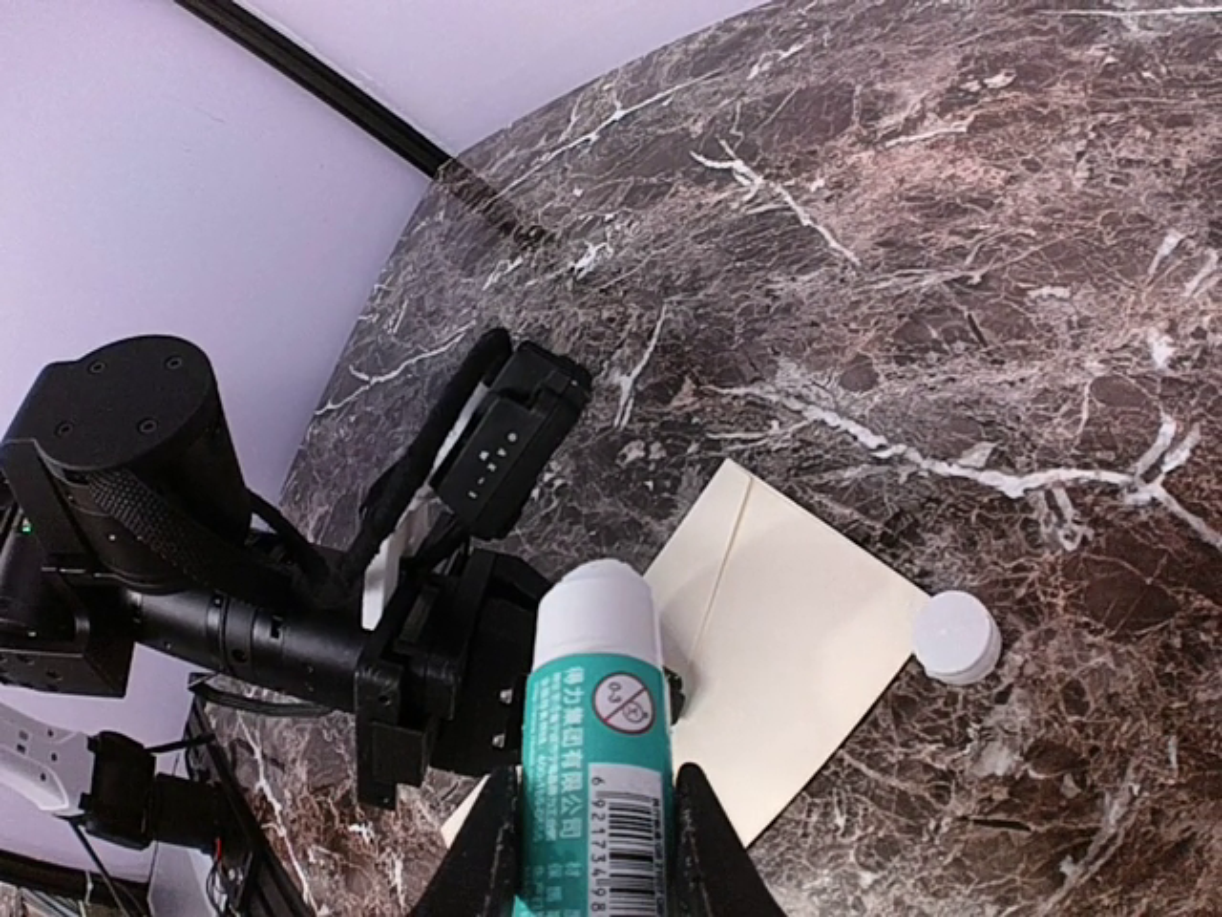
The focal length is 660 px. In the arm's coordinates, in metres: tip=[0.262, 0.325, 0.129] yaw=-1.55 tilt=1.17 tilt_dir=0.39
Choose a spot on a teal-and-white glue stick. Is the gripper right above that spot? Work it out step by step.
Teal-and-white glue stick: pixel (596, 736)
Going straight down, the gripper lands at: (853, 798)
Error right in the picture ≈ 0.009 m, after correcting for the viewing angle (in raw pixels, the point is left of the landing spot)
Error up in the picture ≈ 0.007 m
Picture right, in the arm's axes = (cos(yaw), sin(yaw)) = (cos(-1.55), sin(-1.55)) = (0.021, -1.000)
Picture up, in the arm's axes = (-sin(yaw), cos(yaw)) = (1.000, 0.021)
Move = error right · picture right + error up · picture up = 0.009 · (0.021, -1.000) + 0.007 · (1.000, 0.021) = (0.007, -0.009) m
Target = tip + move = (0.262, 0.325) + (0.007, -0.009) = (0.269, 0.316) m
Length of the move = √(0.007² + (-0.009)²) = 0.011 m
Lined up (within 0.02 m)? 0.011 < 0.02, so yes
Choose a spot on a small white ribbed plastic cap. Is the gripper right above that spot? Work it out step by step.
Small white ribbed plastic cap: pixel (600, 610)
Going straight down, the gripper lands at: (853, 798)
Error right in the picture ≈ 0.007 m, after correcting for the viewing angle (in raw pixels, the point is left of the landing spot)
Error up in the picture ≈ 0.028 m
Picture right, in the arm's axes = (cos(yaw), sin(yaw)) = (cos(-1.55), sin(-1.55)) = (0.021, -1.000)
Picture up, in the arm's axes = (-sin(yaw), cos(yaw)) = (1.000, 0.021)
Move = error right · picture right + error up · picture up = 0.007 · (0.021, -1.000) + 0.028 · (1.000, 0.021) = (0.028, -0.006) m
Target = tip + move = (0.262, 0.325) + (0.028, -0.006) = (0.290, 0.319) m
Length of the move = √(0.028² + (-0.006)²) = 0.029 m
Lined up (within 0.02 m)? 0.029 ≥ 0.02, so no
